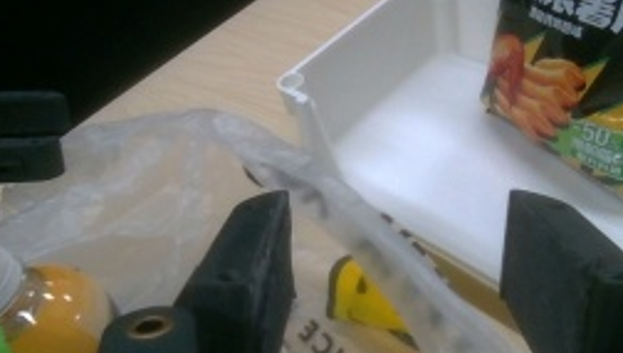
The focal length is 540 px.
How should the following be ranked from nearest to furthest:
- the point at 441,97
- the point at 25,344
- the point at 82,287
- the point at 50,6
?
the point at 25,344 → the point at 82,287 → the point at 441,97 → the point at 50,6

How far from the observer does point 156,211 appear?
0.300 meters

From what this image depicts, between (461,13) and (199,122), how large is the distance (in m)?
0.270

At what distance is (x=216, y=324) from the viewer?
0.229ft

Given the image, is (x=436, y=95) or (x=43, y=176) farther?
(x=436, y=95)

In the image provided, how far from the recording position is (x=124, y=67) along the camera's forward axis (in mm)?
1335

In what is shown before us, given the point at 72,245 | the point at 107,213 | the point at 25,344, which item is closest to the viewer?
the point at 25,344

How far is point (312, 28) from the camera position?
56.8cm

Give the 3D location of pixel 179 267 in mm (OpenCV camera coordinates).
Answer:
(-70, 49, 292)

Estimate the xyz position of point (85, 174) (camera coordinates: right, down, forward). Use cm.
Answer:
(-12.5, -0.1, 30.8)

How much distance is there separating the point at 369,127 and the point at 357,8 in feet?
0.640

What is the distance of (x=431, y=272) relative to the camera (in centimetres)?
19.5

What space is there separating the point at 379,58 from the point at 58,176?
0.818 feet

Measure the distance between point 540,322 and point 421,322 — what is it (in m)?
0.125

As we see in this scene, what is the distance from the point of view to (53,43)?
3.888ft

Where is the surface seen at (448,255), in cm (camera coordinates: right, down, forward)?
(8.1, 4.7, 31.0)

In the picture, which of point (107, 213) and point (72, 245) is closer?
point (72, 245)

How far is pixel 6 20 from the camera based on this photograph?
3.622 ft

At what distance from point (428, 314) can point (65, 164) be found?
218 mm

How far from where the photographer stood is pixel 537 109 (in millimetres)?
335

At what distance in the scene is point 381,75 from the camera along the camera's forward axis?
43.8 cm

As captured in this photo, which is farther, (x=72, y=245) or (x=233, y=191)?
(x=233, y=191)

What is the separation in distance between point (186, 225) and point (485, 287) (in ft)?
0.569
